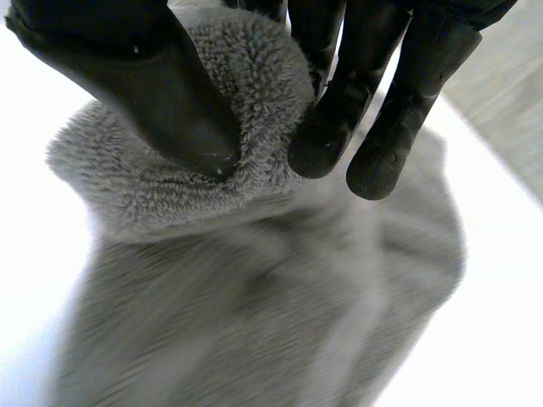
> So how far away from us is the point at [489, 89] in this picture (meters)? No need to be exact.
Around 0.58 m.
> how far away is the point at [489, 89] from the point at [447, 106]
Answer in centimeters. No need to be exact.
Around 7 cm.
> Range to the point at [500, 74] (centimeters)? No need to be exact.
Around 57 cm.
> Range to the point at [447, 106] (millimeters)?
Around 629 mm.
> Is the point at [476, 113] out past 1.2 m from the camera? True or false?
False.
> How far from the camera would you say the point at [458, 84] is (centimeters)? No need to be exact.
Around 62 cm.
